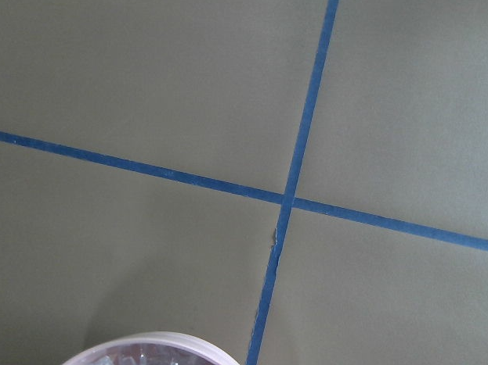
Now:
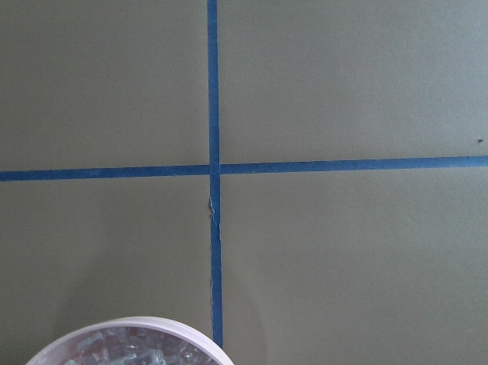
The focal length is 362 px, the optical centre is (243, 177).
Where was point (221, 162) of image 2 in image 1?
[296, 196]
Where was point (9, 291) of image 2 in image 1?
[59, 268]
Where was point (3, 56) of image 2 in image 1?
[108, 37]
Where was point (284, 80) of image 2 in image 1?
[381, 128]
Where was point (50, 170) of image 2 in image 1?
[126, 160]
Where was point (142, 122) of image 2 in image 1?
[227, 135]
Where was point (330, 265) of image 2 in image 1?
[383, 329]
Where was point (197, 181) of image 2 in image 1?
[267, 208]
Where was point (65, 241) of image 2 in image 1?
[124, 233]
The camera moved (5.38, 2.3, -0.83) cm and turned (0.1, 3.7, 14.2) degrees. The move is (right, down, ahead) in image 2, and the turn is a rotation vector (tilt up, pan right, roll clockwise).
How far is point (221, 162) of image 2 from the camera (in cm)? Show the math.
Match in image 1: (296, 196)
Lens distortion: small
Corrected for the turn = (296, 196) rotated by (-0.1, -3.7, -14.2) degrees = (276, 186)
Parallax in x = 276 - 221 = 55 px
Pixels from centre = 276 - 243 = 33 px
Depth = (focal length * move right - pixels from centre * move ahead) / parallax = (362 * 5.38 - 33 * (-0.83)) / 55 = (1947.56 - (-27.39)) / 55 = 1974.95 / 55 = 35.9 cm
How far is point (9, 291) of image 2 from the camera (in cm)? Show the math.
Match in image 1: (59, 268)
Lens distortion: small
Corrected for the turn = (59, 268) rotated by (-0.1, -3.7, -14.2) degrees = (58, 319)
Parallax in x = 58 - 9 = 49 px
Pixels from centre = 58 - 243 = -185 px
Depth = (focal length * move right - pixels from centre * move ahead) / parallax = (362 * 5.38 - (-185) * (-0.83)) / 49 = (1947.56 - 153.55) / 49 = 1794.01 / 49 = 36.6 cm
